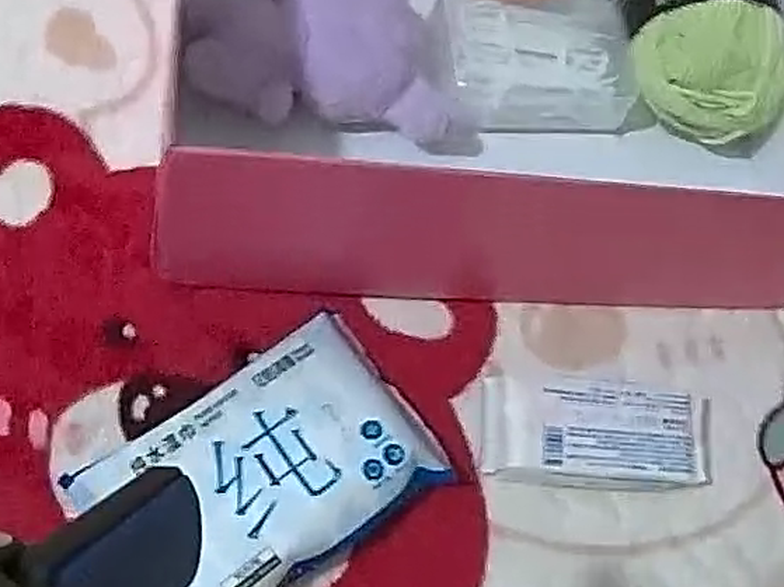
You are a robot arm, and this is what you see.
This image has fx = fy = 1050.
> To grasp the small white packet seen at <561, 430>, what opening width is needed? (in centimetres)
4.3
> Which sits closer to the camera, the purple plush toy seen at <335, 38> or the blue-and-white wipes pack seen at <303, 449>, in this frame?
blue-and-white wipes pack
> What's the distance to the small white packet seen at <561, 430> from the camera position? (in centimetres)
40.2
> Along its longest axis, how long is the small white packet seen at <561, 430>? (in centimetres)
9.3
